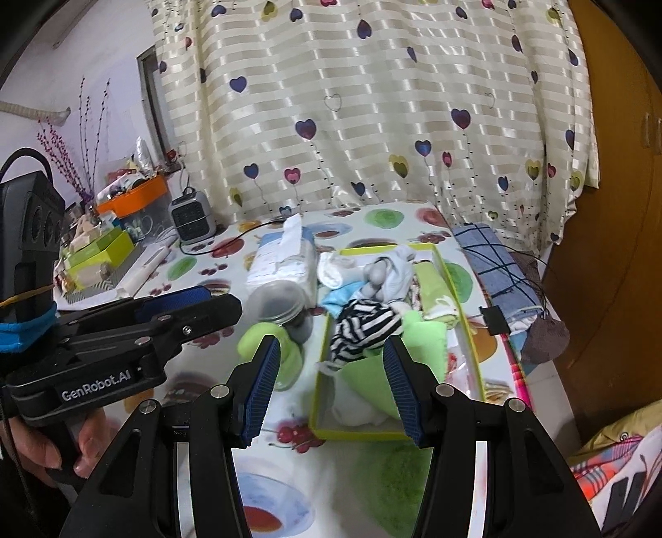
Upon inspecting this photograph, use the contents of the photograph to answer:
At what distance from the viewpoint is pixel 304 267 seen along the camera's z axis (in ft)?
1.06

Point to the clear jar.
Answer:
(286, 304)

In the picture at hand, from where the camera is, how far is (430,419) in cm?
6.6

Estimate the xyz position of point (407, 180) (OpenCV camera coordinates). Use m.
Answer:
(0.233, -0.288, 0.694)

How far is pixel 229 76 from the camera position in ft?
1.64

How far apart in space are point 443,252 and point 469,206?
452 mm

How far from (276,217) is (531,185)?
836 millimetres

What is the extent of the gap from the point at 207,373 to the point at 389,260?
0.851 ft

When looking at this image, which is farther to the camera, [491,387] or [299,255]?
[299,255]

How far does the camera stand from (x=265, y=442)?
8.12 inches

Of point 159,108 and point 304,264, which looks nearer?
point 304,264

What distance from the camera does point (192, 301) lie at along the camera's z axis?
163 mm

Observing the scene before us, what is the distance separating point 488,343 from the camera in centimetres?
24.9

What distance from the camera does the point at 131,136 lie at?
0.64m

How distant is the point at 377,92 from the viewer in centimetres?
53.9

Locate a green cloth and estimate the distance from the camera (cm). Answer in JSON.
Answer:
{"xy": [372, 381], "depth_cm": 18.5}

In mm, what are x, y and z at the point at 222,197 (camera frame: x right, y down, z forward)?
(-339, -256, 732)

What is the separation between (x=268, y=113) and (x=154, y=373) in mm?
729

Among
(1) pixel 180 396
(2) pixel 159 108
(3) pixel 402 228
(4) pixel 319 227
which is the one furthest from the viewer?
(2) pixel 159 108

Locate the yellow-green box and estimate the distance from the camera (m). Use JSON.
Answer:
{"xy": [449, 290], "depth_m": 0.294}

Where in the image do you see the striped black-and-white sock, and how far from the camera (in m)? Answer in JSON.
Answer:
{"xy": [364, 327], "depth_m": 0.221}
